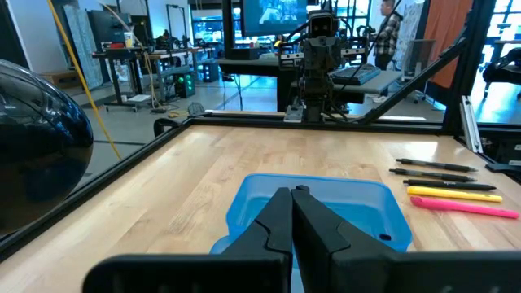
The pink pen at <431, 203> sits 0.389 m from the gripper's fingertips.
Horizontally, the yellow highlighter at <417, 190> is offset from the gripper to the right.
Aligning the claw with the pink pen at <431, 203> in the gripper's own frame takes 0.249 m to the right and 0.160 m down.
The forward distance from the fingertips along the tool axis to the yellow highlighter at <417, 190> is 0.290 m.
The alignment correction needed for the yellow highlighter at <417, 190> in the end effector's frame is 0.245 m to the right and 0.158 m down.
